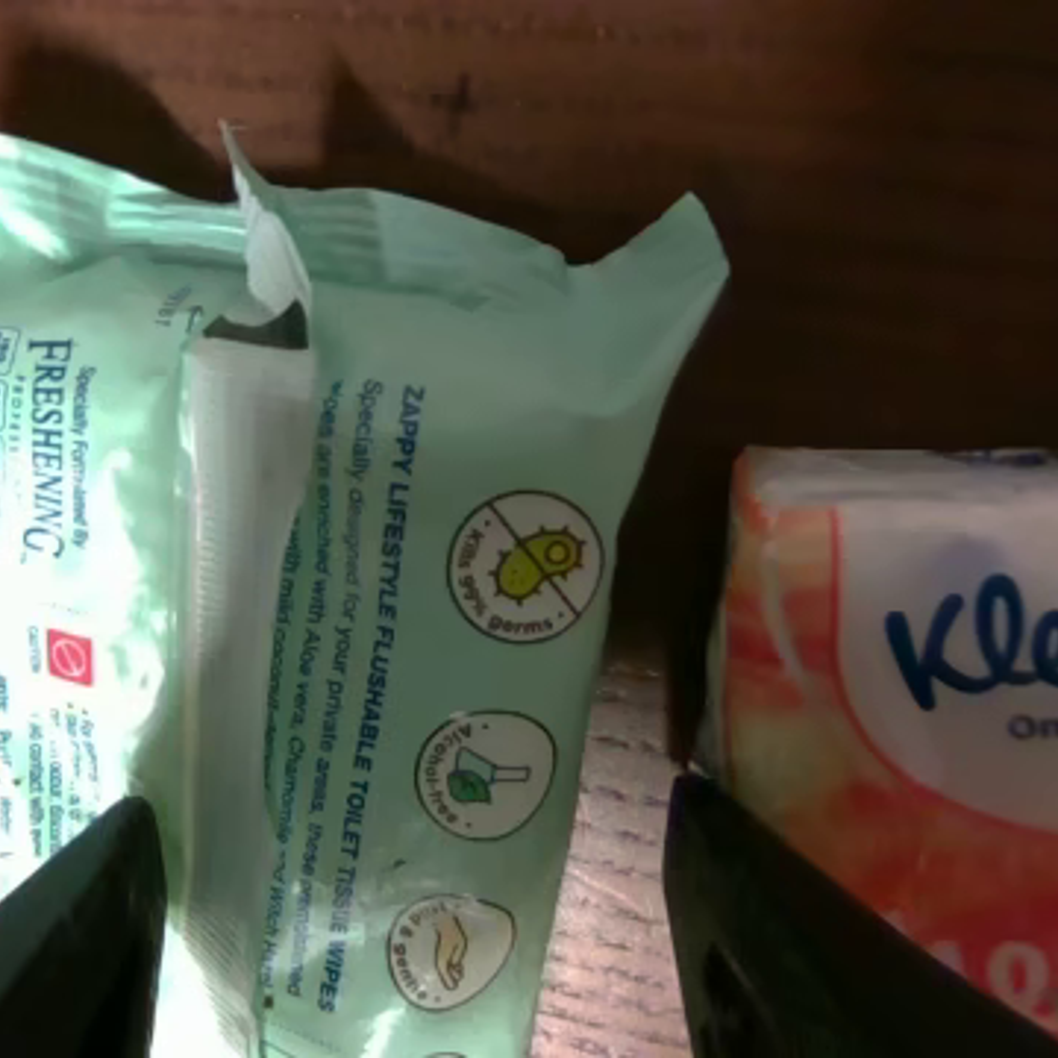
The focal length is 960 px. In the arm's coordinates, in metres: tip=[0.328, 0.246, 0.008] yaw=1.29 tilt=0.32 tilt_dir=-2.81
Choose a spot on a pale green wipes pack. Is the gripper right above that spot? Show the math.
Pale green wipes pack: pixel (365, 827)
Going straight down, the gripper lands at: (391, 874)
Gap right in the picture ≈ 0.000 m
Gap up in the picture ≈ 0.010 m
Picture right, in the arm's axes = (cos(yaw), sin(yaw)) = (cos(1.29), sin(1.29)) = (0.277, 0.961)
Picture up, in the arm's axes = (-sin(yaw), cos(yaw)) = (-0.961, 0.277)
Move = gap right × picture right + gap up × picture up = 0.000 × (0.277, 0.961) + 0.010 × (-0.961, 0.277) = (-0.010, 0.003) m
Target = tip + move = (0.328, 0.246) + (-0.010, 0.003) = (0.318, 0.249) m
Distance to move = √((-0.010)² + 0.003²) = 0.010 m
Lined up (within 0.02 m)? 0.010 < 0.02, so yes
